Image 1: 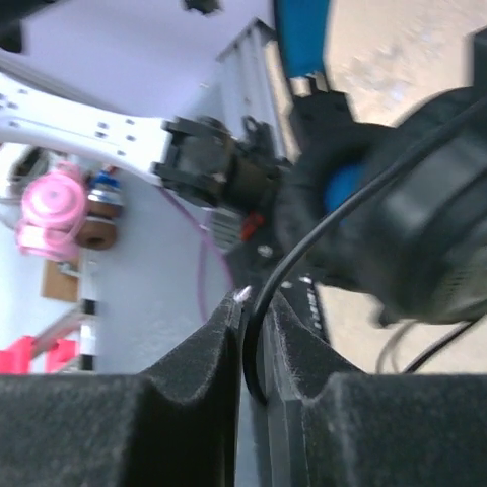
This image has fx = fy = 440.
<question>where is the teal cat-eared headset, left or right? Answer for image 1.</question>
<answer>Right.</answer>
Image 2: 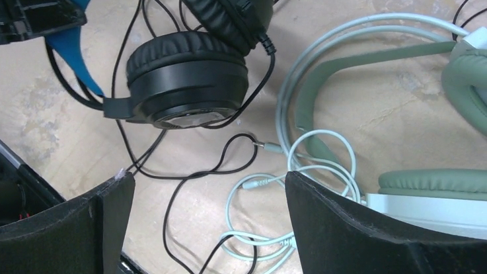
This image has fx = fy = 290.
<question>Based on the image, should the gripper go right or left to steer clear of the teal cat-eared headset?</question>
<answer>Left.</answer>
